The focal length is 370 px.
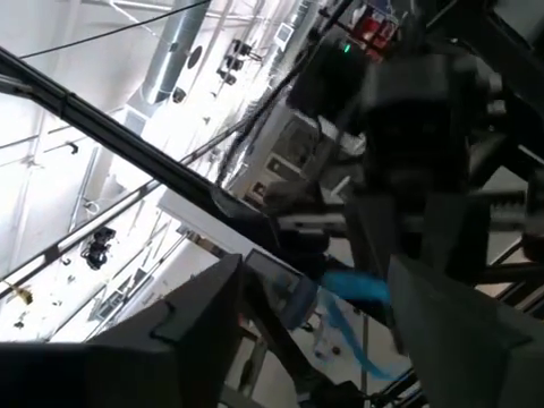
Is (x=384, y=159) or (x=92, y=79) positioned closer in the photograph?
(x=384, y=159)

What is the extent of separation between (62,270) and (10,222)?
947 millimetres

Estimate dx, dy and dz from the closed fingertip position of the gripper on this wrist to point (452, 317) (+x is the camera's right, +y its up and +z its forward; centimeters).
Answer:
(2.2, -0.3, -3.7)

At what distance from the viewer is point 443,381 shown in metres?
0.076

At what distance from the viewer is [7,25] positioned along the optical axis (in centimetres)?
221.6

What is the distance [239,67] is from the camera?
181.72 inches

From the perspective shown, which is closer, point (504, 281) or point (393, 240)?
point (393, 240)

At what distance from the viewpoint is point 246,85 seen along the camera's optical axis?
4.660 m

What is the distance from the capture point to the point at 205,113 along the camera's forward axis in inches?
184.25

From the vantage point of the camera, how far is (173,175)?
0.568m

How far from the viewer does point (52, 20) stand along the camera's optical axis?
2482 mm

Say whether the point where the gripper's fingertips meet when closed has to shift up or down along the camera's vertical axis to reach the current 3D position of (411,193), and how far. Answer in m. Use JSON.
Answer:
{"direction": "up", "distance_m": 0.026}

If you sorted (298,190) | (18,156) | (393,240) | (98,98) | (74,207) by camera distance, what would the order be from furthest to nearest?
1. (74,207)
2. (98,98)
3. (18,156)
4. (298,190)
5. (393,240)

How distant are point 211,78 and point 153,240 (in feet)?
7.130

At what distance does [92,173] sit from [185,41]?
5.470ft

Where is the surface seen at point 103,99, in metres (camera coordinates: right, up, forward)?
(-1.514, 0.944, 3.347)

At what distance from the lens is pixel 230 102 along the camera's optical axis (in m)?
4.685

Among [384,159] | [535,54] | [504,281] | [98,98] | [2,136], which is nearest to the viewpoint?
[384,159]

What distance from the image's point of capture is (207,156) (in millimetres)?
4704

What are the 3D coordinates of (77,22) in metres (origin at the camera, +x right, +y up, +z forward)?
(-1.398, 1.310, 2.675)

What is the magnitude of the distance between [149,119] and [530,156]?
137.73 inches

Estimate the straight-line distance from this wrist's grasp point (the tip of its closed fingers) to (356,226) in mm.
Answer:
106

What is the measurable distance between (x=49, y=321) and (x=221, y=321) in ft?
16.150

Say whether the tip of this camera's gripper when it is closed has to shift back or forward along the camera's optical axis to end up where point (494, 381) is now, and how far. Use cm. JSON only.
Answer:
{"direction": "back", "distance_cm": 4.9}

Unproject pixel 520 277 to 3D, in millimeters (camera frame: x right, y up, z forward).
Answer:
(341, -100, 491)

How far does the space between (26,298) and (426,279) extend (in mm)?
4463

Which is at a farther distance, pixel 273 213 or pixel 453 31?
pixel 453 31
